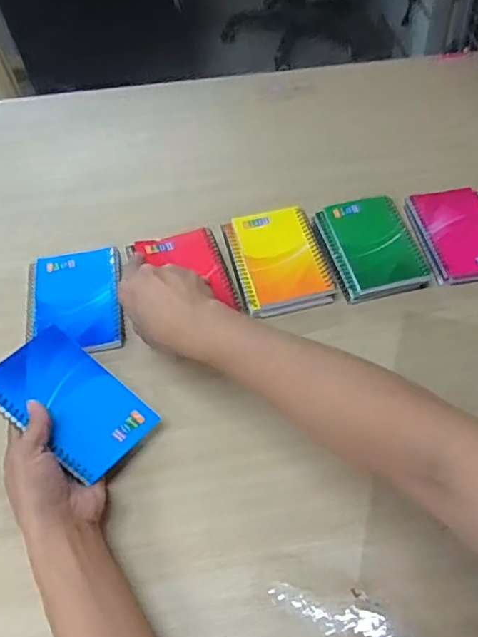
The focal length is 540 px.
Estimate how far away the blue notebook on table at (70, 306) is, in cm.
55.9
